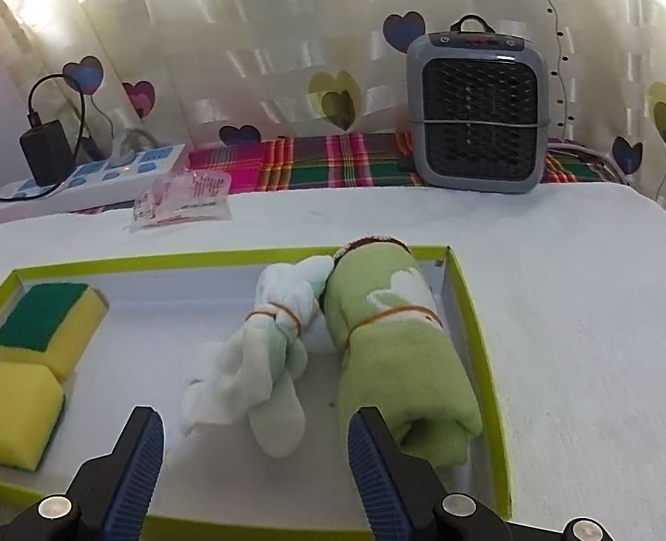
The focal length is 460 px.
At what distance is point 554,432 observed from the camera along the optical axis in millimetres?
183

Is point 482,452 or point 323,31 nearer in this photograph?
point 482,452

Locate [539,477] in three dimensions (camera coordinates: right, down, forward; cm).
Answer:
(9.2, 8.5, 16.7)

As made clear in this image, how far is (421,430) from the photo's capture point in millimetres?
154

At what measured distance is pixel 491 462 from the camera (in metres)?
0.149

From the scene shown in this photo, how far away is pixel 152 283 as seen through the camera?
25.3cm

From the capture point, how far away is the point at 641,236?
29.7 centimetres

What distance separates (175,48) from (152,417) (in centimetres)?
42.8

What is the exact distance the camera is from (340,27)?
41.9 cm

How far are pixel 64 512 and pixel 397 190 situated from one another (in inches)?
13.81

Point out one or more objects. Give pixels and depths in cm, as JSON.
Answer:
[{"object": "small grey heater", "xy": [476, 110], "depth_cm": 33.5}, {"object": "rolled green towel", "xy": [394, 354], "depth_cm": 16.7}, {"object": "shallow lime-green tray", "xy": [468, 311], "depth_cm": 20.3}]

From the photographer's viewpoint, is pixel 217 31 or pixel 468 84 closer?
pixel 468 84

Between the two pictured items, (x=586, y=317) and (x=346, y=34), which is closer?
(x=586, y=317)

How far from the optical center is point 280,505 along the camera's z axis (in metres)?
0.161

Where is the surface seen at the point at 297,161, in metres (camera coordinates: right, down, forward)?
(-0.035, -0.111, 0.458)

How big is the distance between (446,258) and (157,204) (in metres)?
0.242

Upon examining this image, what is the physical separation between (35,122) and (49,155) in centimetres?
4.6

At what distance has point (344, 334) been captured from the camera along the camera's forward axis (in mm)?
198
